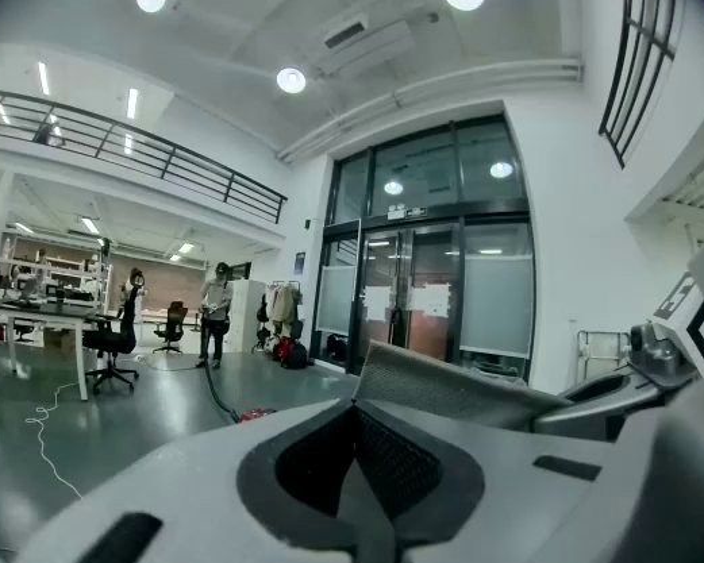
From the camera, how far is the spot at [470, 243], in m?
The camera is 2.64 m from the spot at [470, 243].
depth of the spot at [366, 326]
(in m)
It's 3.30 m away.
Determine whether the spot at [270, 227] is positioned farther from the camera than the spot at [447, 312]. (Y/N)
Y
